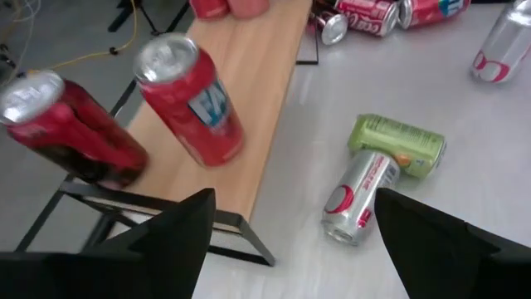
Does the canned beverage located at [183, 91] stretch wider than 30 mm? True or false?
true
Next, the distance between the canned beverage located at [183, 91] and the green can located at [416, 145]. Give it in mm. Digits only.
305
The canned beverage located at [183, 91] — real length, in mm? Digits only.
130
